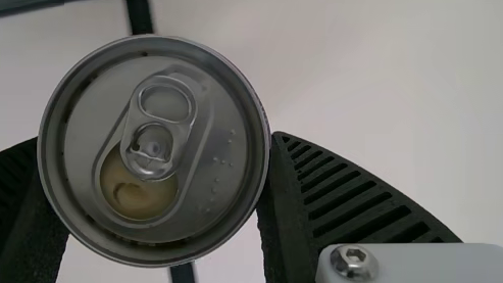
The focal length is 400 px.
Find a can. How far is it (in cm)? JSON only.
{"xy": [152, 150], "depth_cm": 9.4}
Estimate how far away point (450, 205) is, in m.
0.266
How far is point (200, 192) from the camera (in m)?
0.098
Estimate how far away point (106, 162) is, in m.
0.096
